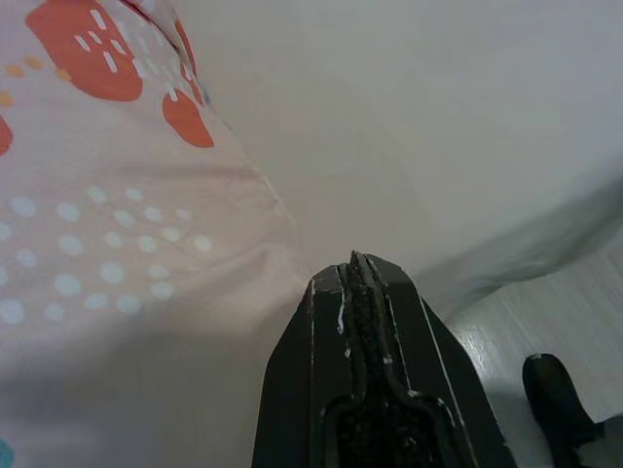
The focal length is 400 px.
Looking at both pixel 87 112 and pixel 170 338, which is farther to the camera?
pixel 87 112

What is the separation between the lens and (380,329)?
0.228ft

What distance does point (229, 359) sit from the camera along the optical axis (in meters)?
0.090

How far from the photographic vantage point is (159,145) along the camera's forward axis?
0.398 ft

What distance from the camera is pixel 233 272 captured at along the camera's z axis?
0.106 meters

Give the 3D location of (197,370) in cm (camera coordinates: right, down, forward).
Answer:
(-2.7, 3.0, 8.6)

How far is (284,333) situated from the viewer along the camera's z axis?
77 millimetres

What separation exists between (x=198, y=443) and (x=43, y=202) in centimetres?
6.4

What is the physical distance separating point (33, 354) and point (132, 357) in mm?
18

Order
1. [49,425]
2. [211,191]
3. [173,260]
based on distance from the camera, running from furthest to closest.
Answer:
[211,191]
[173,260]
[49,425]

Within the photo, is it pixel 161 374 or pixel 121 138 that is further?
pixel 121 138

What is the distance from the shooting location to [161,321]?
8.6 centimetres

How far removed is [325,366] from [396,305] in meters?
0.019

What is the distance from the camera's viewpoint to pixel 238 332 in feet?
0.308

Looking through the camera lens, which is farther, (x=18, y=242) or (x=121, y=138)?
(x=121, y=138)

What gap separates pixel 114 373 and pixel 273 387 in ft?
0.125

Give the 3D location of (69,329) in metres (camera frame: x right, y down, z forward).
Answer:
(-0.051, 0.019, 0.078)

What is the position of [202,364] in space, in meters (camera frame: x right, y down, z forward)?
(-0.026, 0.029, 0.087)

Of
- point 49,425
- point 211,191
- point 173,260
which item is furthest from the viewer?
point 211,191

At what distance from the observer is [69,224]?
0.087m

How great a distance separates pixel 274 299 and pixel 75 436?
55 millimetres

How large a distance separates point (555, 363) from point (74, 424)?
72.4 cm

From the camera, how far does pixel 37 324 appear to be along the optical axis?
0.249ft
